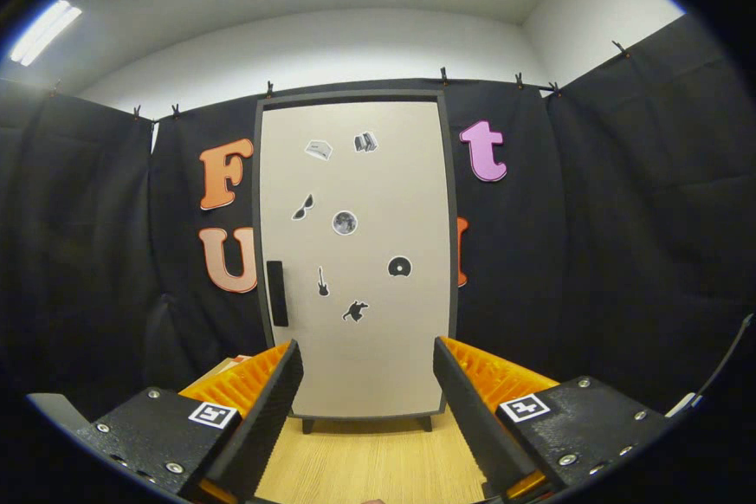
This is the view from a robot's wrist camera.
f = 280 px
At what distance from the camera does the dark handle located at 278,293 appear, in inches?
around 18.5 in
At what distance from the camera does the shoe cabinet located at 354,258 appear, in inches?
around 18.6 in
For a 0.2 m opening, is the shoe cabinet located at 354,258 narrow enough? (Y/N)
N
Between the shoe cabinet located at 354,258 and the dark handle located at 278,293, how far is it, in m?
around 0.152 m
